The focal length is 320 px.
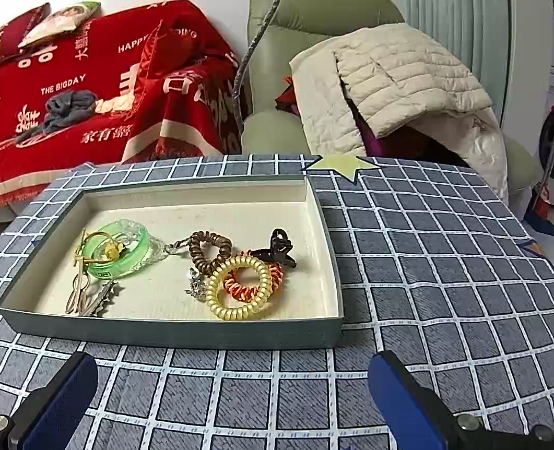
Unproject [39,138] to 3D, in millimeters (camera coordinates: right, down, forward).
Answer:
(-978, -405, 1054)

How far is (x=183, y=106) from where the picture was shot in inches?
35.34

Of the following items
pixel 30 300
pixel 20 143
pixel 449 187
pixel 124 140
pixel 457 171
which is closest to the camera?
pixel 30 300

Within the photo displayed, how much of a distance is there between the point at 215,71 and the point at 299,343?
1223 millimetres

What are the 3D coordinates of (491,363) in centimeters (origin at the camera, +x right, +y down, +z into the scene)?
(17.9, 10.2, 20.0)

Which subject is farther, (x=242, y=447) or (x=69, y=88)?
(x=69, y=88)

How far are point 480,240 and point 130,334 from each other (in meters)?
0.382

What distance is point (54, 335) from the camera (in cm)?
21.1

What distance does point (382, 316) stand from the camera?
0.243 metres

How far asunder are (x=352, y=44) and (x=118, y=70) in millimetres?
1195

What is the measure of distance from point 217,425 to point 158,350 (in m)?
0.077

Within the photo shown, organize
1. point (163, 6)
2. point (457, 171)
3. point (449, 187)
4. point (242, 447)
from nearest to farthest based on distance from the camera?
point (242, 447), point (449, 187), point (457, 171), point (163, 6)

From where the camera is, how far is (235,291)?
0.250 metres

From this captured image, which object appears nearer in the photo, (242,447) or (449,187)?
(242,447)

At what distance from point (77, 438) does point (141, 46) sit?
1660 mm

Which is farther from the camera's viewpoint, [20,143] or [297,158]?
[20,143]

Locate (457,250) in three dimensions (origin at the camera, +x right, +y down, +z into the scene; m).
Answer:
(0.201, 0.022, 0.317)

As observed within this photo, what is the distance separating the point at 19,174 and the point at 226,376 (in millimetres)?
1318

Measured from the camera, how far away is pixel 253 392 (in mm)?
190

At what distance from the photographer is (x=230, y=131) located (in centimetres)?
109.5

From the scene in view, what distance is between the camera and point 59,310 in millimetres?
238

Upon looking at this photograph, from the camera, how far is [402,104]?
1.955 feet

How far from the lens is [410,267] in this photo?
0.293 metres
